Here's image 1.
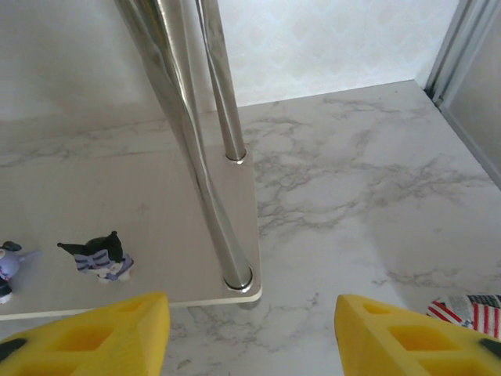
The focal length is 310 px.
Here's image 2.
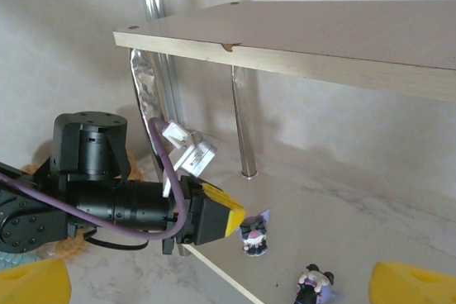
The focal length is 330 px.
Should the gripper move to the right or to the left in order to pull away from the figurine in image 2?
Left
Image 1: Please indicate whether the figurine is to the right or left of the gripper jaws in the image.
Left
